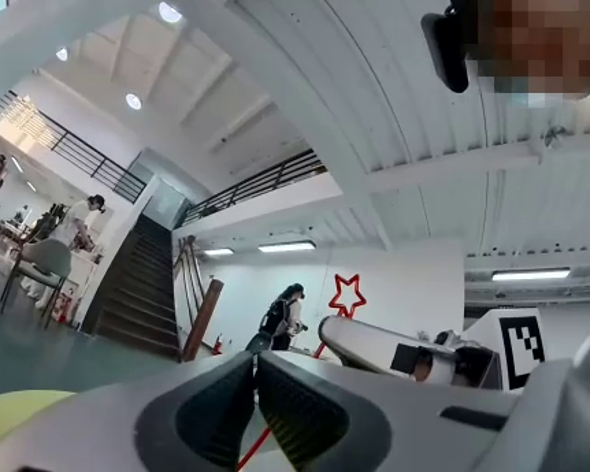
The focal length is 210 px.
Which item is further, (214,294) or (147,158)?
(147,158)

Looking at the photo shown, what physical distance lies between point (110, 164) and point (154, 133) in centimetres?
175.5

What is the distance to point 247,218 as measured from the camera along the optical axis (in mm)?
3138

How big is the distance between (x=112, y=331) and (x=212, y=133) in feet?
21.357

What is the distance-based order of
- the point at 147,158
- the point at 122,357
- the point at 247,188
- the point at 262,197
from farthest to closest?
the point at 147,158 → the point at 247,188 → the point at 262,197 → the point at 122,357

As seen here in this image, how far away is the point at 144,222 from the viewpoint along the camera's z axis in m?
4.830

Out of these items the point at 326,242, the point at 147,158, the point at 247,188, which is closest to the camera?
the point at 326,242

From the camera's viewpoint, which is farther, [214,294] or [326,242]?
[326,242]

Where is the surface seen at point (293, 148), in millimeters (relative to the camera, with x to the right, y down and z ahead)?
(13, -2562, 5889)

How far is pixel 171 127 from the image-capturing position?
5790mm

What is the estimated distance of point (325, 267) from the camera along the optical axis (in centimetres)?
340.4

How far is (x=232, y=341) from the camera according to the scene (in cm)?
353.1

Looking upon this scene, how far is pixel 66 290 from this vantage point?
1287 millimetres

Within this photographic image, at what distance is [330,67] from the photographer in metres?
1.352

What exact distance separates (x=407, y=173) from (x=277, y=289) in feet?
9.035

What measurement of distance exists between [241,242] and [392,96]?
3.817m

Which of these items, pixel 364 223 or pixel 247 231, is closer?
pixel 364 223

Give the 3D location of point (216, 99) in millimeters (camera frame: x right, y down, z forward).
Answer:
(-2075, -4015, 5123)

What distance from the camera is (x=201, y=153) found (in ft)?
21.841

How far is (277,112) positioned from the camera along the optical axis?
17.270 ft

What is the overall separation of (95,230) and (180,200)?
368.1cm

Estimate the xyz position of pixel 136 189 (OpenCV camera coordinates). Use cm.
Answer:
(-476.7, -154.1, 511.1)

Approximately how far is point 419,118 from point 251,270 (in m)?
3.889
